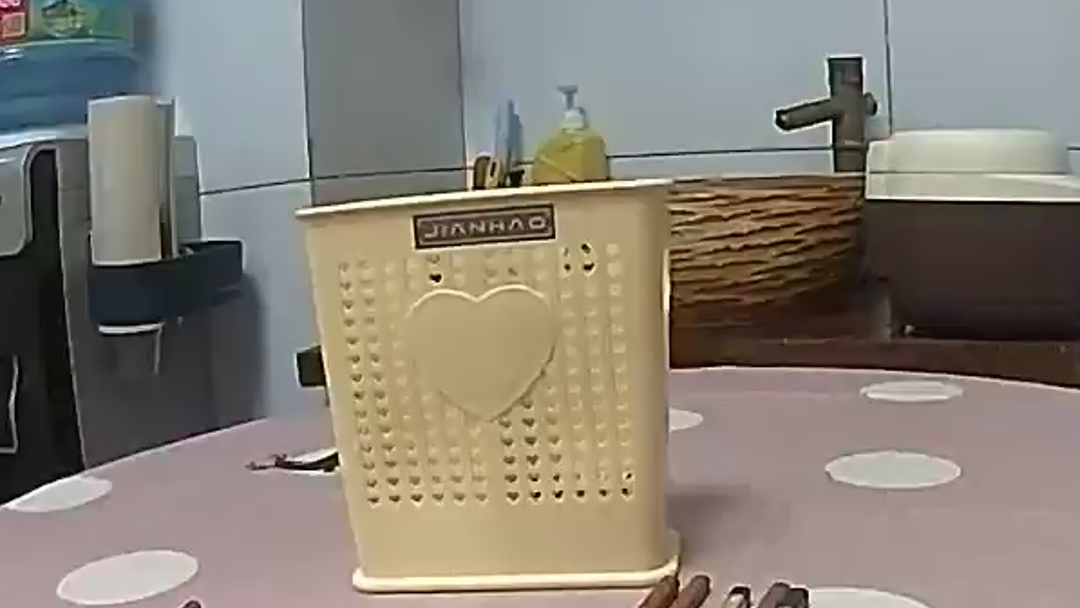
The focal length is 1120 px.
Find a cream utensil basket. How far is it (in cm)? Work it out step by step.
Pixel: (487, 328)
Edge pixels: (331, 400), (665, 381)
Apparent size = sqrt((665 - 331)**2 + (400 - 381)**2) = 335 px
Real size ~ 13.0 cm
Depth = focal length * real size / apparent size = 1120 * 13.0 / 335 = 43.5 cm
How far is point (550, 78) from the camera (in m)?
1.450
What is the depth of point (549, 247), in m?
0.396
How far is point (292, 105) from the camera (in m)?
1.120
